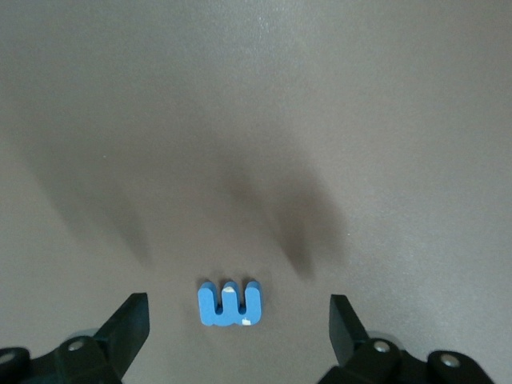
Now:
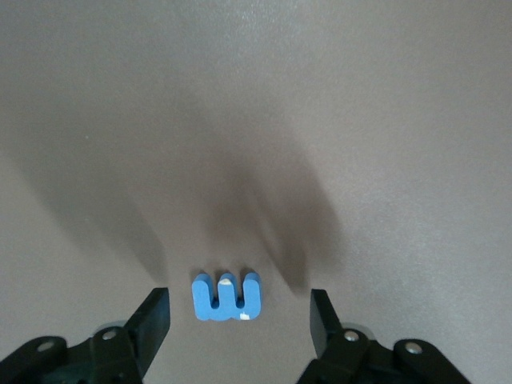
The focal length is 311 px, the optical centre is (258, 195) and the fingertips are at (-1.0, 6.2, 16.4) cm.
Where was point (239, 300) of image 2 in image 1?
[241, 307]
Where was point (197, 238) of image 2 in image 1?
[203, 248]
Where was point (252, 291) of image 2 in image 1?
[253, 298]
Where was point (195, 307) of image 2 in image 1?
[200, 313]
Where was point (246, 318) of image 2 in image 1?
[248, 323]
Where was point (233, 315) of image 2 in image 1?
[235, 321]
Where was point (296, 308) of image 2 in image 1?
[294, 314]
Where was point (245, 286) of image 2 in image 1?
[247, 294]
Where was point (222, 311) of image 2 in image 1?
[225, 317]
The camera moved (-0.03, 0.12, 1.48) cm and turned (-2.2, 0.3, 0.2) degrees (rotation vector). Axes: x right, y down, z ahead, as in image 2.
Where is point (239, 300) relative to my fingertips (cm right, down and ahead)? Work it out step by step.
Match in image 1: (241, 307)
Lens distortion: small
Corrected for the turn = (241, 307) rotated by (2.2, -0.3, -0.2) degrees = (240, 294)
Parallax in y = 294 - 300 = -6 px, too small to triangulate
Depth by eye ≈ 17.0 cm
Right of the camera = (x - centre x) * depth / focal length = (239 - 258) * 17.0 / 311 = -1.0 cm
Down from the camera = (y - centre y) * depth / focal length = (300 - 195) * 17.0 / 311 = 5.7 cm
From the fingertips = (right, down, depth) - fingertips = (-1.0, 5.7, 17.0) - (-1.0, 6.2, 16.4) = (0.0, -0.5, 0.6) cm
If I closed now, would that point be between the fingertips? maybe
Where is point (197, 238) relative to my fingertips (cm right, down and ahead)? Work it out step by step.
Match in image 1: (203, 248)
Lens distortion: small
Corrected for the turn = (203, 248) rotated by (2.2, -0.3, -0.2) degrees = (202, 236)
Parallax in x = 202 - 197 = 5 px, too small to triangulate
Depth by eye ≈ 16.7 cm
Right of the camera = (x - centre x) * depth / focal length = (197 - 258) * 16.7 / 311 = -3.3 cm
Down from the camera = (y - centre y) * depth / focal length = (238 - 195) * 16.7 / 311 = 2.3 cm
From the fingertips = (right, down, depth) - fingertips = (-3.3, 2.3, 16.7) - (-1.0, 6.2, 16.4) = (-2.3, -3.9, 0.3) cm
If I closed now, would that point be between the fingertips? no
